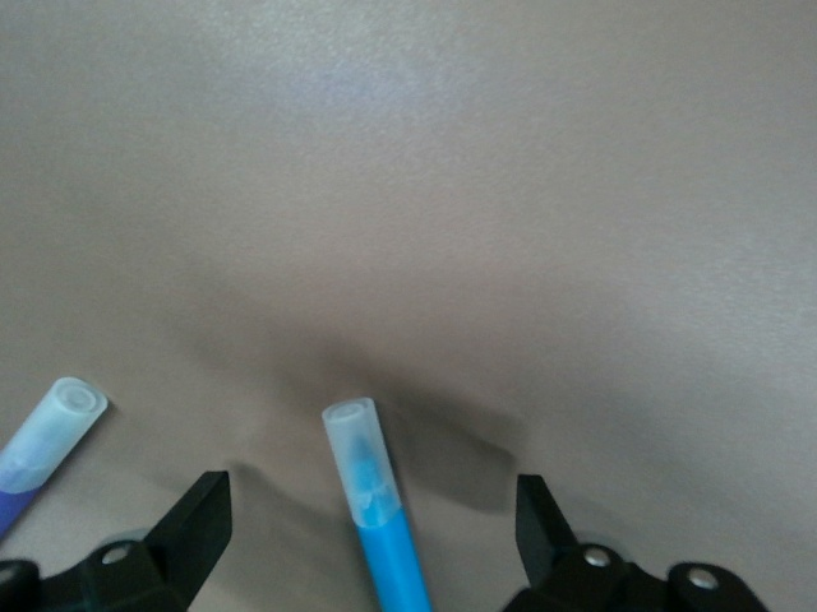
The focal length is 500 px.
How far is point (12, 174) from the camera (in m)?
0.140
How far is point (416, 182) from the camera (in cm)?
13.6
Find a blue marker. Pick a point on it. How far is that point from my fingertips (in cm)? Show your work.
Where the fingertips would meet: pixel (379, 487), depth: about 16.4 cm
Blue marker: pixel (382, 534), depth: about 14.7 cm
Forward = object depth - fingertip depth = 14.7 - 16.4 = -1.7 cm
Right of the fingertips: about 0.2 cm
Down from the fingertips: about 0.8 cm
Straight-line distance = sqrt(forward^2 + right^2 + down^2) = sqrt((-1.7)^2 + 0.2^2 + 0.8^2) = 1.9 cm
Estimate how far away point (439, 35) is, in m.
0.128
